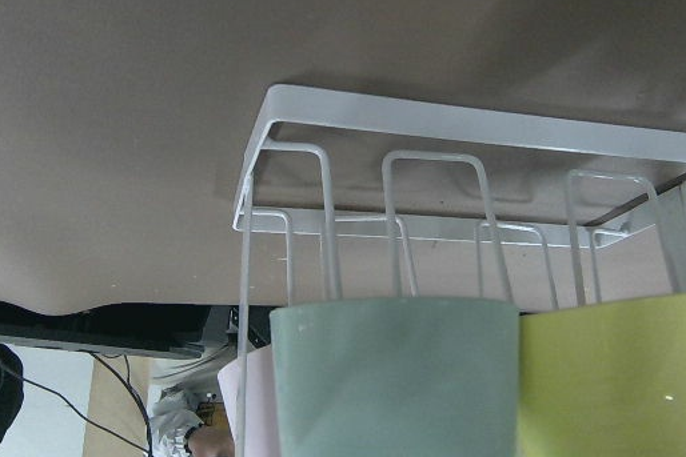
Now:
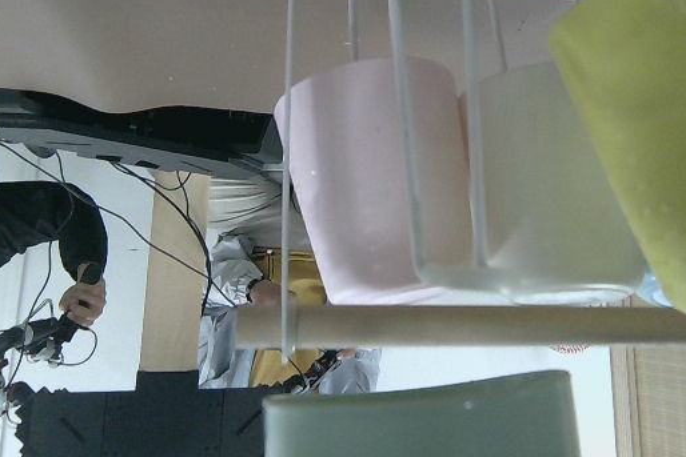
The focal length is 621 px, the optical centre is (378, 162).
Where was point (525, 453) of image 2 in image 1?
out of view
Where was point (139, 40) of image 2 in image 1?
[85, 264]
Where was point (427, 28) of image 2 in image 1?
[355, 250]
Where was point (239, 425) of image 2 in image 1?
out of view
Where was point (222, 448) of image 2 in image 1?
out of view
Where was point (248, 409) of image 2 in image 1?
out of view
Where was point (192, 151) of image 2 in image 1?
[134, 343]
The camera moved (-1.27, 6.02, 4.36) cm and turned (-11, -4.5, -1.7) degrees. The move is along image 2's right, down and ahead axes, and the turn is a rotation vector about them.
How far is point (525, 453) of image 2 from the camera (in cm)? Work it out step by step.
Same point in image 1: out of view, so can't triangulate
Estimated depth ≈ 12.0 cm
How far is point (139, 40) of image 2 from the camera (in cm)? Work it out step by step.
Same point in image 1: (85, 264)
Lens distortion: small
Corrected for the turn = (85, 264) rotated by (11, 4.5, 1.7) degrees = (145, 135)
Parallax in y = 135 - 40 = 95 px
Pixels from centre = 135 - 162 = -27 px
Depth = (focal length * move down - pixels from centre * move ahead) / parallax = (621 * 6.02 - (-27) * 4.36) / 95 = (3738.42 - (-117.72)) / 95 = 3856.14 / 95 = 40.6 cm
